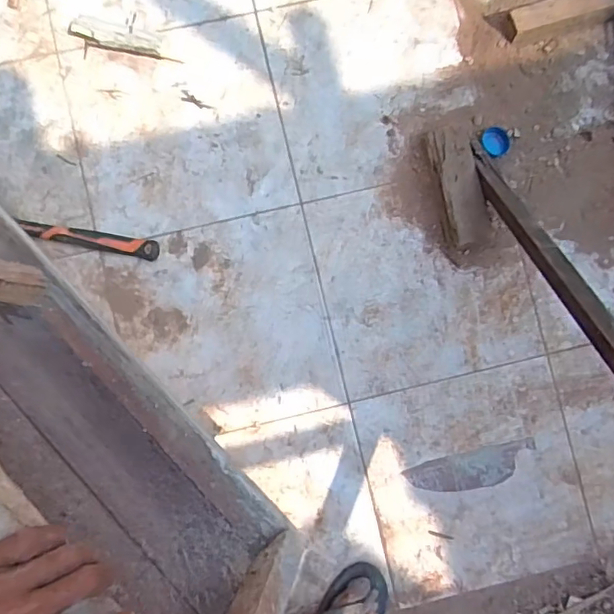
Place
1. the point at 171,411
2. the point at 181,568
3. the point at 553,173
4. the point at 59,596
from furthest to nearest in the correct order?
the point at 553,173 > the point at 171,411 > the point at 181,568 > the point at 59,596

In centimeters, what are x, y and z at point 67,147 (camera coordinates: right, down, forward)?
(-46.4, -31.0, 100.1)

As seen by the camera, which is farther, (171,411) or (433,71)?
(433,71)

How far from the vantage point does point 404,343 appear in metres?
0.996

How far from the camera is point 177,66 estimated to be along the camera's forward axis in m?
1.005

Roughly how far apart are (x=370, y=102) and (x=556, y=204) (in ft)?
1.313

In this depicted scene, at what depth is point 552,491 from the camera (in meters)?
0.991

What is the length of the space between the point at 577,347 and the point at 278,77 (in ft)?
2.511

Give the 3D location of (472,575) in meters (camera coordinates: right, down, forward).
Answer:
(0.317, 0.517, 0.992)

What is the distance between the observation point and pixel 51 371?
65.5 centimetres

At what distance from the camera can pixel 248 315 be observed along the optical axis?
1.000 m

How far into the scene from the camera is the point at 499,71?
3.182 feet

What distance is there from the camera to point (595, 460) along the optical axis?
0.992 m

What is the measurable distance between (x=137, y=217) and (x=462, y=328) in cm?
66.2

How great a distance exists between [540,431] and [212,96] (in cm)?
90.6

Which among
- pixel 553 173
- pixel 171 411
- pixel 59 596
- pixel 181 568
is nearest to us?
pixel 59 596

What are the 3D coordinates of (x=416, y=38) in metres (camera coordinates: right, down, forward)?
(0.208, -0.510, 0.982)

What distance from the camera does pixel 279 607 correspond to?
20.49 inches

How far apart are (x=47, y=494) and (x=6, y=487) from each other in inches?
4.67

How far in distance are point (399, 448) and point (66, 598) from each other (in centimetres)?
74.7

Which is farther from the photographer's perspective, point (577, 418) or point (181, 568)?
point (577, 418)

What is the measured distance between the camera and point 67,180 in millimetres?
1002

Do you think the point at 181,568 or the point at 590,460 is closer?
the point at 181,568
